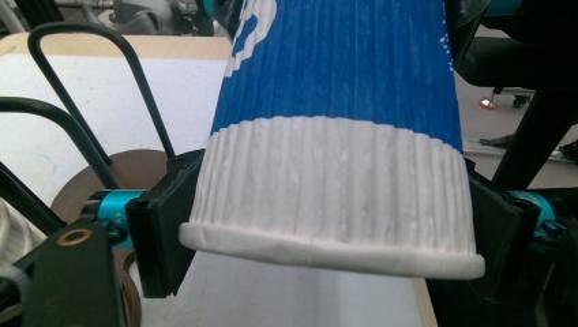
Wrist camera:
Estimate the true distance between the spot at pixel (231, 225) and the spot at pixel (191, 141).
[A] 14.3in
[B] 10.0in
[C] 20.4in
=> [B] 10.0in
Estimate the true distance between the spot at pixel (66, 123) and the spot at pixel (72, 74).
[A] 2.9in
[B] 13.1in
[C] 6.2in
[D] 1.4in
=> [B] 13.1in
Estimate the true distance between the spot at pixel (64, 236) and the spot at pixel (426, 217).
[A] 1.2in
[B] 3.2in
[C] 1.9in
[D] 5.2in
=> [B] 3.2in
What's the distance from my viewpoint to the spot at pixel (513, 229)?
[A] 0.6in
[B] 2.7in
[C] 1.6in
[D] 1.0in
=> [B] 2.7in
Which is the more distant of the spot at pixel (66, 123) and the spot at pixel (64, 236)?
[A] the spot at pixel (64, 236)
[B] the spot at pixel (66, 123)
=> [B] the spot at pixel (66, 123)
distance camera the spot at pixel (72, 74)
[A] 10.6in
[B] 15.3in
[C] 21.9in
[D] 7.4in
=> [B] 15.3in
From the viewpoint of this shot, is the spot at pixel (231, 225) under 1in away?
[A] No
[B] Yes
=> [A] No
